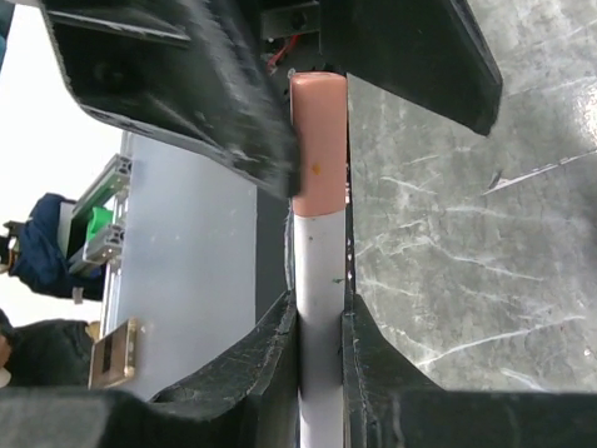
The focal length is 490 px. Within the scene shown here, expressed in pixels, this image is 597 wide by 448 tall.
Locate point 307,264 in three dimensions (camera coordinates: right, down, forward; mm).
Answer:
(2, 10, 117)

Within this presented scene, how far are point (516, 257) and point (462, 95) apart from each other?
0.152 meters

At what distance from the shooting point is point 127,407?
36 mm

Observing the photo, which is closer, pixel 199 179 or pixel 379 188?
pixel 379 188

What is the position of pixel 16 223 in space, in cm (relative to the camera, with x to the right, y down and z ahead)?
(-53.5, 0.0, 98.1)

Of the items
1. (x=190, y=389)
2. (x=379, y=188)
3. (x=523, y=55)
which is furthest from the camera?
(x=379, y=188)

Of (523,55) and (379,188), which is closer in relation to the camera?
(523,55)

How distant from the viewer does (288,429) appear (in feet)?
0.331

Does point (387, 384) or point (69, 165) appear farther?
point (69, 165)

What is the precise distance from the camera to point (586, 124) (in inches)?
9.02

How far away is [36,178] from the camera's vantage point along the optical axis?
2.226 m

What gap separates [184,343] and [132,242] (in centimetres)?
26.8

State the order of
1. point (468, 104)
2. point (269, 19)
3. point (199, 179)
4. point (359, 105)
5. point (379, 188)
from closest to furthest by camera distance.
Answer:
point (468, 104)
point (269, 19)
point (379, 188)
point (359, 105)
point (199, 179)

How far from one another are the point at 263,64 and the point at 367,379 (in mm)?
61

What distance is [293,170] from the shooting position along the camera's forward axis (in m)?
0.094

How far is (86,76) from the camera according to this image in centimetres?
13.3

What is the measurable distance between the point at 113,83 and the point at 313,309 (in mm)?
80

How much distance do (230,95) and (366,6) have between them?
0.064m

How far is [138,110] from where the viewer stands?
0.427 feet

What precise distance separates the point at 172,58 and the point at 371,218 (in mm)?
240

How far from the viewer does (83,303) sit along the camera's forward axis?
1093 millimetres

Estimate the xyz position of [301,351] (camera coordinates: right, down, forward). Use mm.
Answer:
(1, 32, 123)

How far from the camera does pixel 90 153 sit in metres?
2.353
